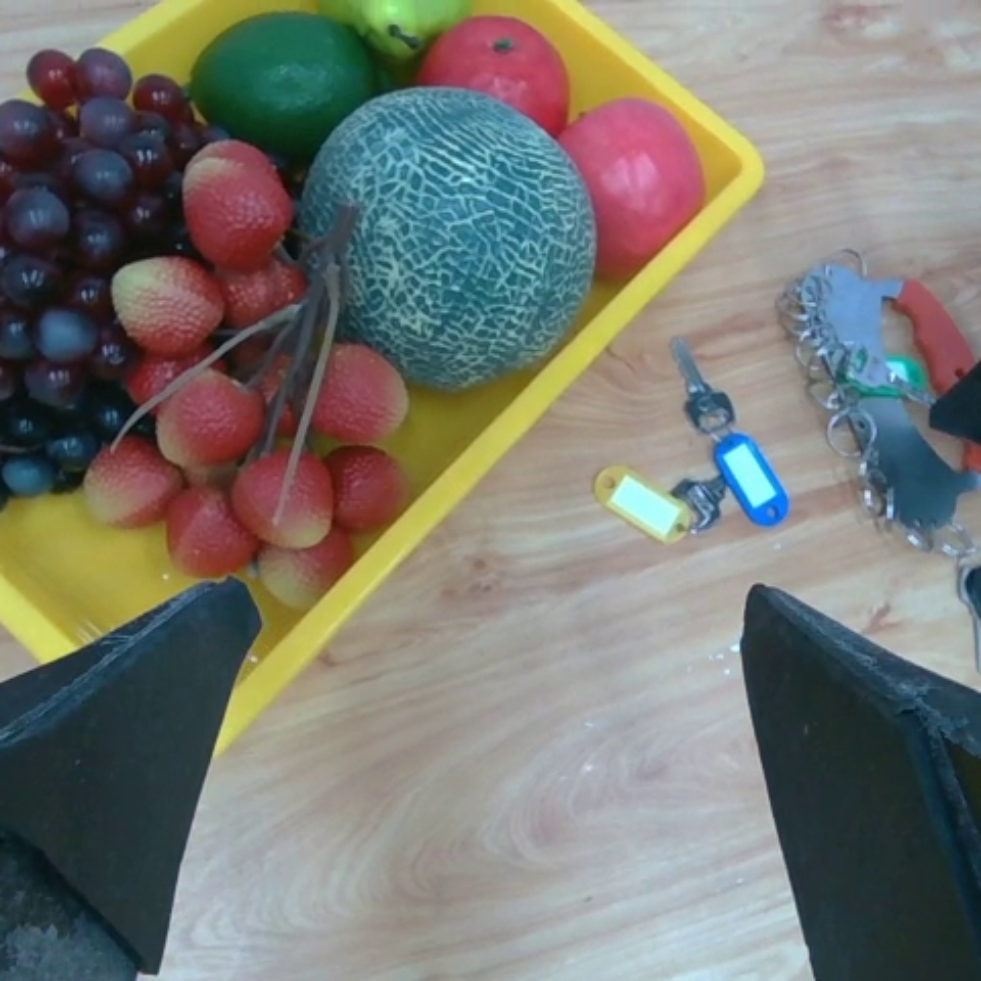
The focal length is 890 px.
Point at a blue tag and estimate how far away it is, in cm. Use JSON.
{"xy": [751, 479], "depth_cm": 42.6}
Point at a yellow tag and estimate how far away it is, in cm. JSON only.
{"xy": [638, 501], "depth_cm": 41.5}
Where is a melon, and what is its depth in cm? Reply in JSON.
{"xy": [475, 240], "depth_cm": 31.2}
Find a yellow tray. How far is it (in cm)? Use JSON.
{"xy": [60, 573], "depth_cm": 35.9}
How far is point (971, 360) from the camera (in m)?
0.472
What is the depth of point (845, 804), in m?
0.106
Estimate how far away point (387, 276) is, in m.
0.318
